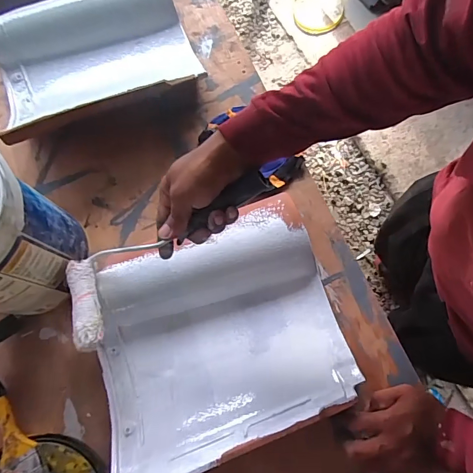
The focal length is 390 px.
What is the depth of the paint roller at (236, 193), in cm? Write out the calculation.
Opposite edges: (72, 341), (257, 170)
True size ≈ 29.3 cm
Size in pixels = √((257 - 72)² + (341 - 170)²) = 252 px
Distance from the camera = focal length × true size / size in pixels = 390 × 29.3 / 252 = 45.3 cm
